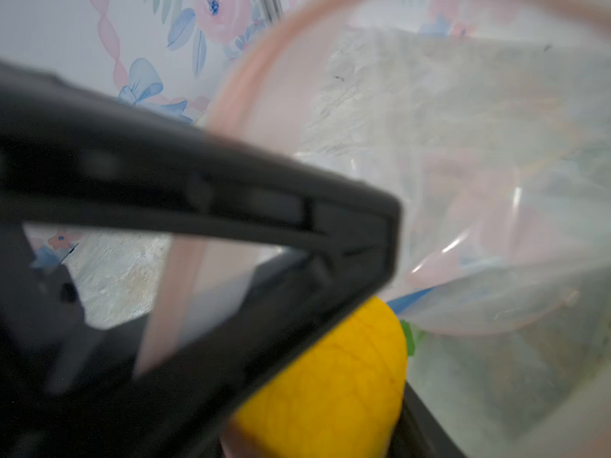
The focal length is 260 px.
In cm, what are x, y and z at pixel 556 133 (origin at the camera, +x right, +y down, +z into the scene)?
(31.0, -10.9, 31.3)

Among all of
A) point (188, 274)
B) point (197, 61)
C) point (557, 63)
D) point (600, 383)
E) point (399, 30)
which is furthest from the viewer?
point (197, 61)

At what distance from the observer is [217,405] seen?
3.7 centimetres

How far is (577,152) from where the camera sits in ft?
0.972

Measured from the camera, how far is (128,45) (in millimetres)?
453

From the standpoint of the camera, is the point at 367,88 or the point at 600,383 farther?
the point at 367,88

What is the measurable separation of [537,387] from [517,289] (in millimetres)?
79

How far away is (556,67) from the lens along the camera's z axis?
14.09 inches

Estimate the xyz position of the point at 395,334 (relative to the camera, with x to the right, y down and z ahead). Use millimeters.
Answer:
(25, 28, 72)

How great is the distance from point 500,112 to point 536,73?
0.085 meters

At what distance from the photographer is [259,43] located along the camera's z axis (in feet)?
1.973

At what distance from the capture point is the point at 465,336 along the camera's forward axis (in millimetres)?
245

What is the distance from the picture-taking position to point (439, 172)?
32.7 centimetres

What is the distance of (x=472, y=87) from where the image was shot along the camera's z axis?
37.7 centimetres

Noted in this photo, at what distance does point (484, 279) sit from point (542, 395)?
9.6cm

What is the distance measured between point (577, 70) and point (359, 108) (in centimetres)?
29.4

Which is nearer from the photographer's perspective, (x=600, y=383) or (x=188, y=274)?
(x=188, y=274)

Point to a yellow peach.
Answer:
(335, 388)
